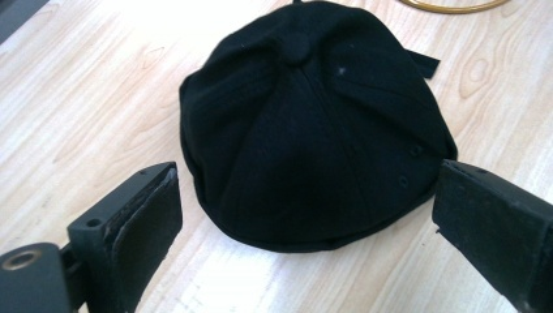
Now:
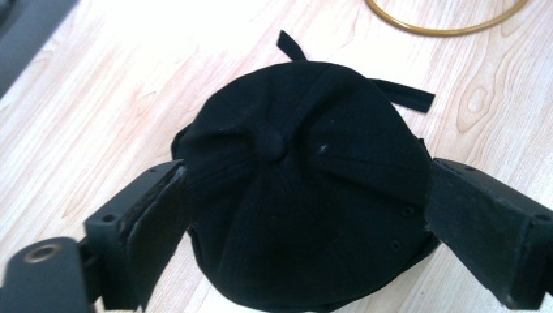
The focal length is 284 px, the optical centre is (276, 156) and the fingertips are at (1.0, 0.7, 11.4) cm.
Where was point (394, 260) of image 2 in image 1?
[402, 194]
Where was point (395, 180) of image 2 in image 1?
[408, 111]
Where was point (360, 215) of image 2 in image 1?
[372, 143]
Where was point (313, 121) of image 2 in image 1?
[334, 43]
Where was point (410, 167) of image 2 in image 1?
[421, 102]
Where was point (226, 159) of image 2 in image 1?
[244, 77]
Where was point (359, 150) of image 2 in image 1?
[375, 77]
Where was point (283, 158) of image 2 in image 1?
[307, 61]
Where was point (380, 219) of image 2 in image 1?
[390, 150]
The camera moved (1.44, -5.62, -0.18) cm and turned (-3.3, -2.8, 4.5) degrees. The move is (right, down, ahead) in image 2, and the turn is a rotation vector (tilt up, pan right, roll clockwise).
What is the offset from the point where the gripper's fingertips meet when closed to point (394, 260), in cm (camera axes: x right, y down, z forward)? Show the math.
In image 1: (402, 194)
Lens distortion: small
Without the rotation = (402, 194) rotated by (3.3, 2.8, -4.5) degrees = (420, 167)
Disparity in y = 167 - 260 = -93 px
Pixels from centre = 167 - 156 = 11 px
Depth = (focal length * move down - pixels from centre * move ahead) / disparity = (284 * (-5.62) - 11 * (-0.18)) / (-93) = (-1596.08 - (-1.98)) / (-93) = -1594.1 / (-93) = 17.1 cm
Right of the camera = (x - centre x) * depth / focal length = (394 - 276) * 17.1 / 284 = 7.1 cm
Down from the camera = (y - centre y) * depth / focal length = (260 - 156) * 17.1 / 284 = 6.3 cm
From the fingertips = (right, down, depth) - fingertips = (7.1, 6.3, 17.1) - (1.0, 0.7, 11.4) = (6.1, 5.6, 5.7) cm
Between the fingers? no
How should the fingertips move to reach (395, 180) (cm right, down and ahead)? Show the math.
In image 1: (408, 111)
Lens distortion: small
Without the rotation = (408, 111) rotated by (3.3, 2.8, -4.5) degrees = (422, 82)
Disparity in y = 82 - 180 = -98 px
Pixels from centre = 82 - 156 = -74 px
Depth = (focal length * move down - pixels from centre * move ahead) / disparity = (284 * (-5.62) - (-74) * (-0.18)) / (-98) = (-1596.08 - 13.32) / (-98) = -1609.4 / (-98) = 16.4 cm
Right of the camera = (x - centre x) * depth / focal length = (395 - 276) * 16.4 / 284 = 6.9 cm
Down from the camera = (y - centre y) * depth / focal length = (180 - 156) * 16.4 / 284 = 1.4 cm
From the fingertips = (right, down, depth) - fingertips = (6.9, 1.4, 16.4) - (1.0, 0.7, 11.4) = (5.9, 0.7, 5.0) cm
Between the fingers? no
